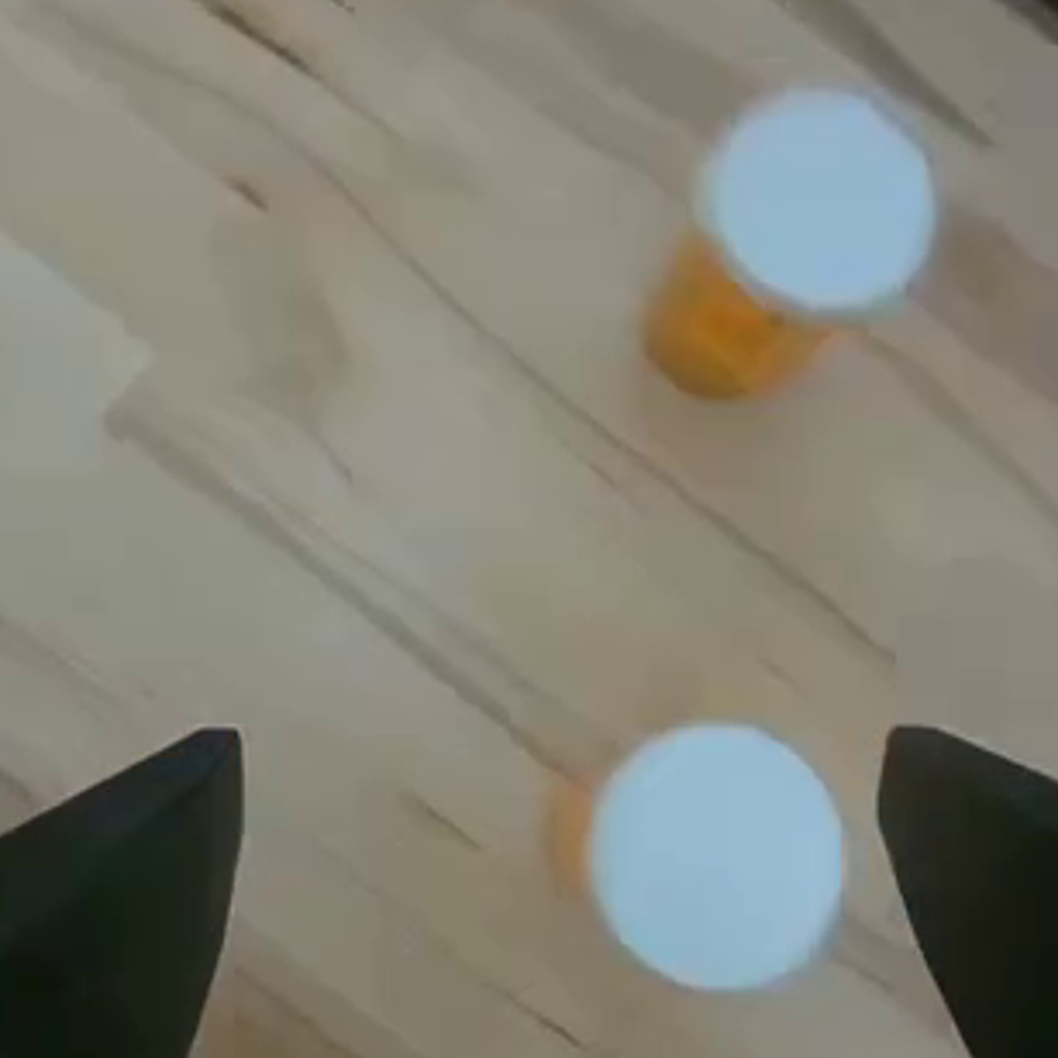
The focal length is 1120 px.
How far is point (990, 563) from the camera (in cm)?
27.4
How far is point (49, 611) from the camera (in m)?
0.253
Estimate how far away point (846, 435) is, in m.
0.277
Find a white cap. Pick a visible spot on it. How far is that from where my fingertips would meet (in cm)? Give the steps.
Where the fingertips would meet: at (566, 769), depth ≈ 10.9 cm
White cap: at (711, 842), depth ≈ 19.2 cm
Forward = object depth - fingertip depth = 19.2 - 10.9 = 8.3 cm
Right of the fingertips ≈ 3.3 cm
Down from the fingertips ≈ 2.7 cm
Distance = sqrt(forward^2 + right^2 + down^2) = sqrt(8.3^2 + 3.3^2 + 2.7^2) = 9.3 cm
